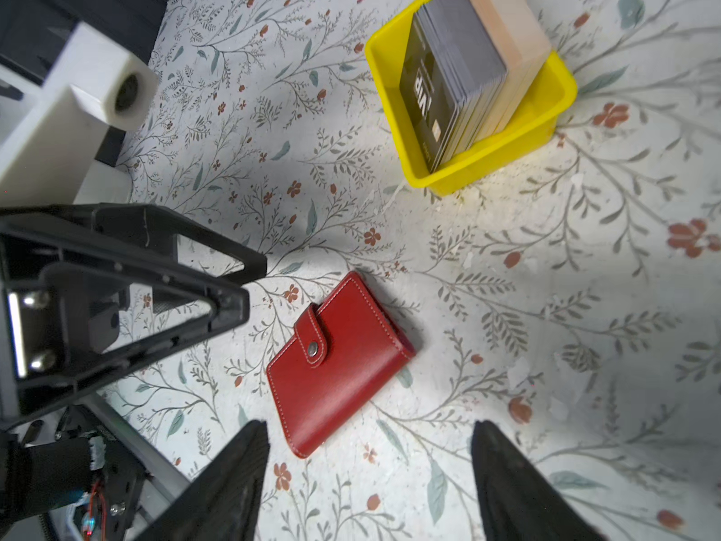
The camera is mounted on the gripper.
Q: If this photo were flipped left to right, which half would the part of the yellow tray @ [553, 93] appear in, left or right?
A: Left.
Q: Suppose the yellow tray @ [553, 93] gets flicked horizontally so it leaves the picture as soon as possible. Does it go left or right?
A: Right.
